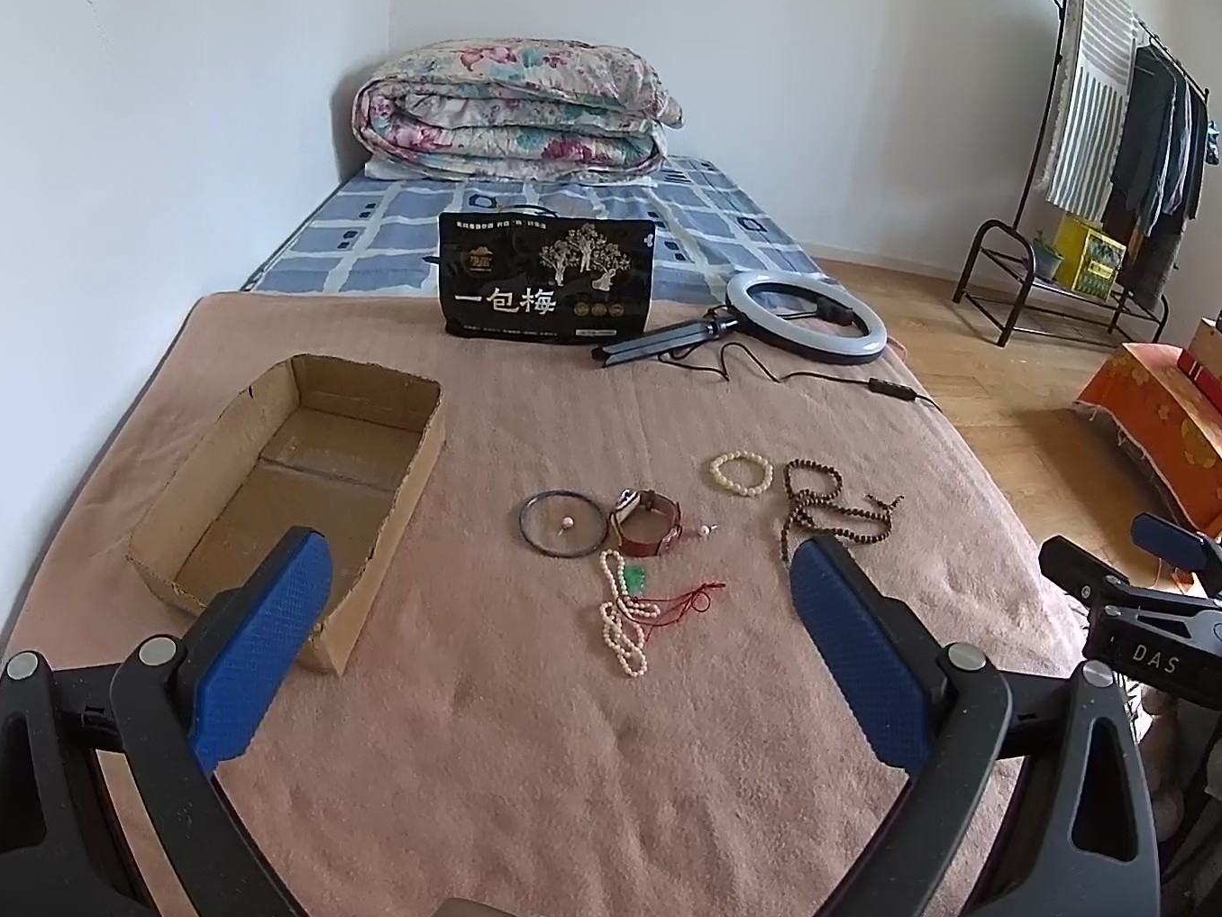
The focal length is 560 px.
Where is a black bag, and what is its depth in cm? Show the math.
Pixel: (515, 273)
Endpoints: (439, 270), (651, 285)
Size in the image = √((651 - 439)² + (285 - 270)²) = 213 px
True size ≈ 23.6 cm
Distance from the camera = focal length × true size / size in the image = 560 × 23.6 / 213 = 62.0 cm
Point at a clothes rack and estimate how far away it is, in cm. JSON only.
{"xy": [1016, 261], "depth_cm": 152.8}
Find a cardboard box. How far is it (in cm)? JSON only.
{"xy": [330, 444], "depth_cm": 47.2}
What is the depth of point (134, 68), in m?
0.404
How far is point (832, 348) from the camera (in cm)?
65.2
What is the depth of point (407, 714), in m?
0.293
